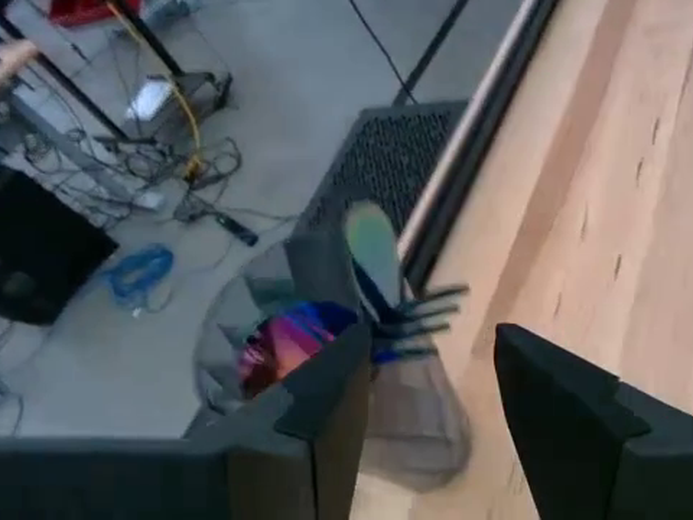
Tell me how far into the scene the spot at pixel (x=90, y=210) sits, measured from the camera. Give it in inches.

92.3 inches

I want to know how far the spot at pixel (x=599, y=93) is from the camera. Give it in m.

0.393 meters

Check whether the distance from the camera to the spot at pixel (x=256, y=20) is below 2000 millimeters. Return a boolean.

false

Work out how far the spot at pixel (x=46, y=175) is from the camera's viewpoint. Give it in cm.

222.9 centimeters

